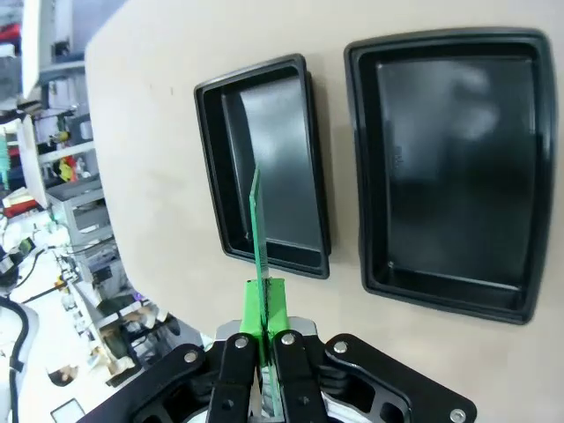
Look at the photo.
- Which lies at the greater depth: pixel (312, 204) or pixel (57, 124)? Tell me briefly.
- pixel (57, 124)
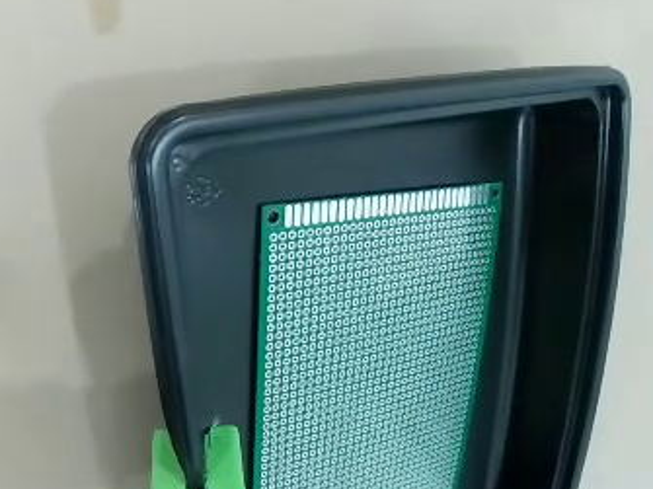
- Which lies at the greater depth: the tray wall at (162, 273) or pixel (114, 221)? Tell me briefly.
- pixel (114, 221)
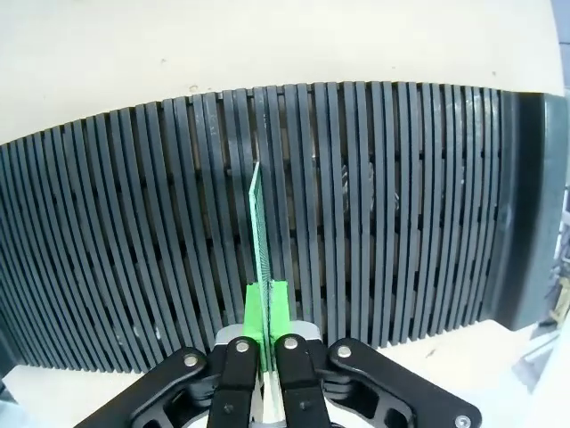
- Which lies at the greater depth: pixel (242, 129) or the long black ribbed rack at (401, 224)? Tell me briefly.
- the long black ribbed rack at (401, 224)
